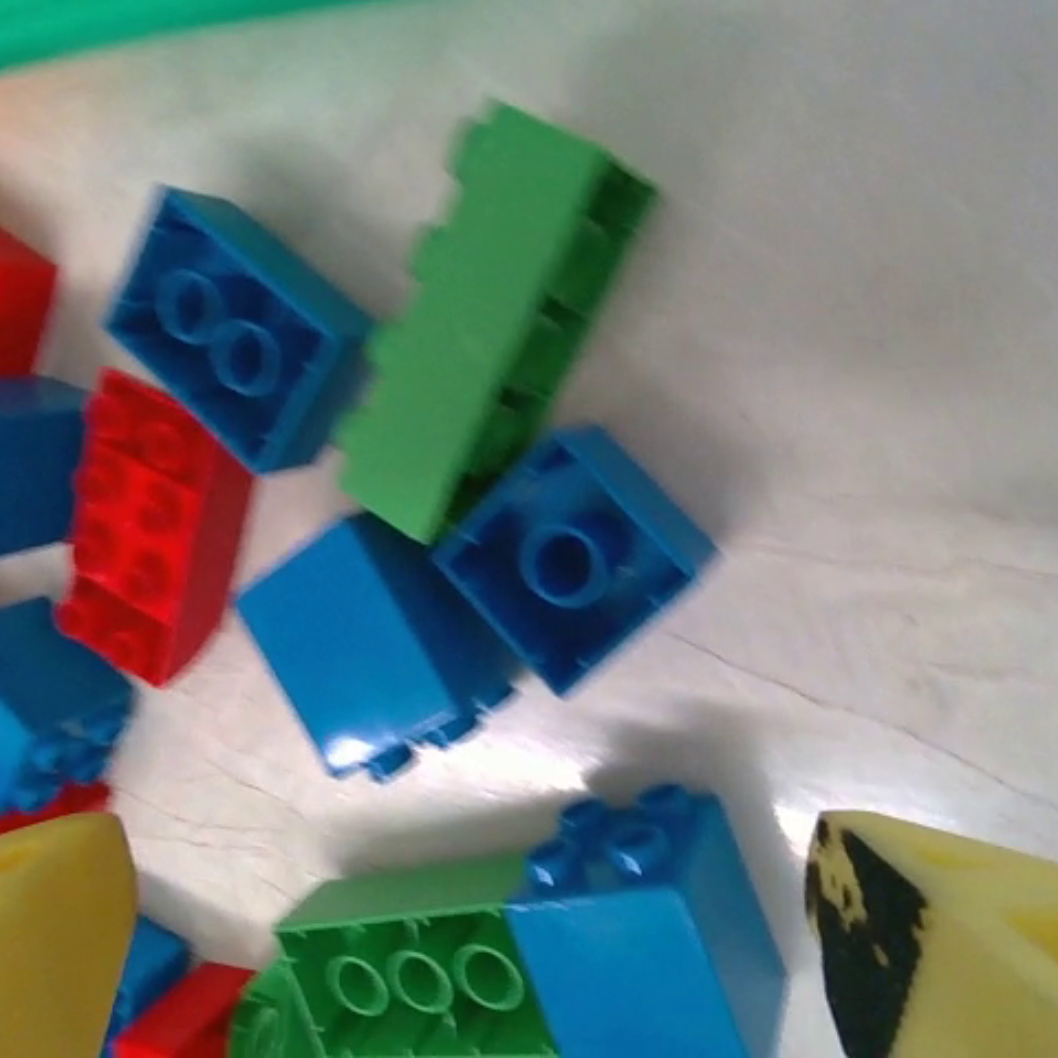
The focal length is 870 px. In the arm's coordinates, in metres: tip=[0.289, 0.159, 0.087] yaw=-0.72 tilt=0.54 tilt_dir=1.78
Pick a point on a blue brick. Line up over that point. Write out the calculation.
Blue brick: pixel (653, 926)
Spot straight below the gripper: (641, 667)
Gap right in the image ≈ 0.010 m
Gap up in the image ≈ -0.031 m
Image right, in the arm's axes = (cos(yaw), sin(yaw)) = (cos(-0.72), sin(-0.72)) = (0.752, -0.659)
Image up, in the arm's axes = (-sin(yaw), cos(yaw)) = (0.659, 0.752)
Move = gap right × image right + gap up × image up = 0.010 × (0.752, -0.659) + (-0.031) × (0.659, 0.752) = (-0.013, -0.030) m
Goal = tip + move = (0.289, 0.159) + (-0.013, -0.030) = (0.276, 0.129) m
Distance to move = √((-0.013)² + (-0.030)²) = 0.033 m
Already lined up (within 0.02 m)? 0.033 ≥ 0.02, so no
